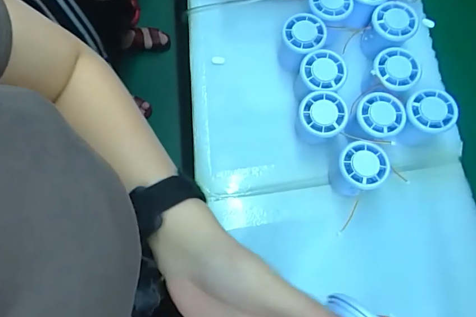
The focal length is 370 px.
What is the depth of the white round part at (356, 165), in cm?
44.5
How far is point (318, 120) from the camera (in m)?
0.433
